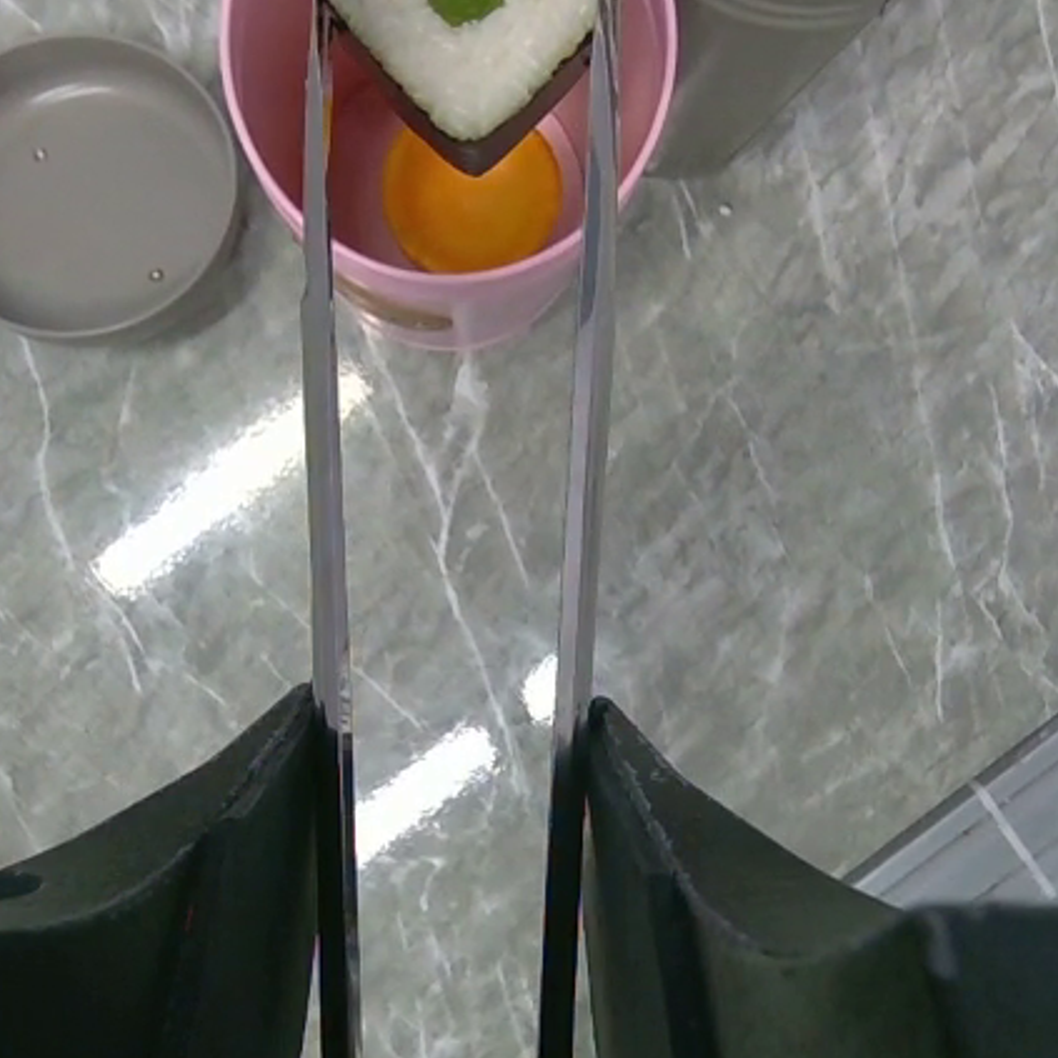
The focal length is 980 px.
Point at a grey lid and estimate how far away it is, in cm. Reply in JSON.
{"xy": [78, 213], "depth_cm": 35.7}
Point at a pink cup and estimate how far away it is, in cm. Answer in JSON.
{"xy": [248, 53], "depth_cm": 22.4}
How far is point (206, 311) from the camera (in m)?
0.374
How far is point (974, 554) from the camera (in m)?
0.405
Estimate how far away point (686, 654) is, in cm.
40.4
